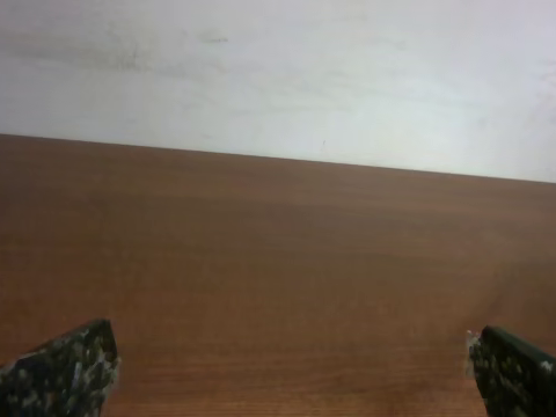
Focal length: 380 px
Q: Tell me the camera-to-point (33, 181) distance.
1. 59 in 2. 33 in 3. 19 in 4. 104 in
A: 3.
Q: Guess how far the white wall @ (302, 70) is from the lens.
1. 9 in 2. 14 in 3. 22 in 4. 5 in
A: 3.
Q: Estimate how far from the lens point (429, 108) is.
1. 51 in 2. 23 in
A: 2.
